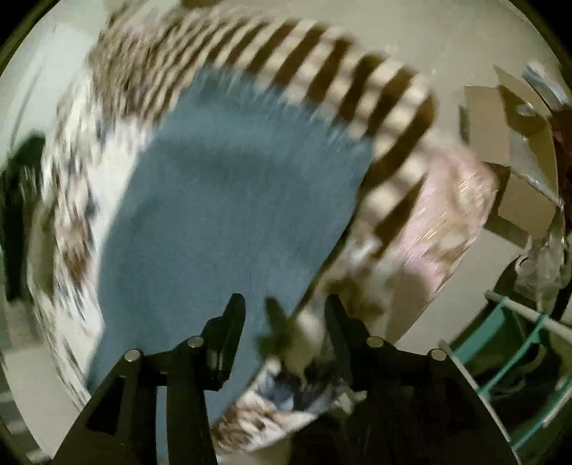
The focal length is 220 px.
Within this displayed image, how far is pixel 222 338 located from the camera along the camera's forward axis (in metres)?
0.086

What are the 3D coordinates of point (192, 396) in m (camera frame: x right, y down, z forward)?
(-0.029, 0.048, 0.052)

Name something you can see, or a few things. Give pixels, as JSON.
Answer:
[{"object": "brown striped blanket", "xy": [321, 72]}, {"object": "pink pillow", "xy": [446, 207]}, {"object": "teal rack", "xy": [518, 357]}, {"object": "pants", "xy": [232, 200]}]

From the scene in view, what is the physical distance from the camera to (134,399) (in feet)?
0.152

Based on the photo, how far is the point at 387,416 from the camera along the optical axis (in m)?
0.043

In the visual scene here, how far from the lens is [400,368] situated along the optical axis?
0.064m

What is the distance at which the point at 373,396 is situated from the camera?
2.06 inches

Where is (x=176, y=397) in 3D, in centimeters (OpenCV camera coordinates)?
(-3.4, 4.9, 5.0)

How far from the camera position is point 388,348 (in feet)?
0.243

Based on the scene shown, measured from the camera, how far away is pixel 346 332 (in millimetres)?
88

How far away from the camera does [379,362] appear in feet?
0.221
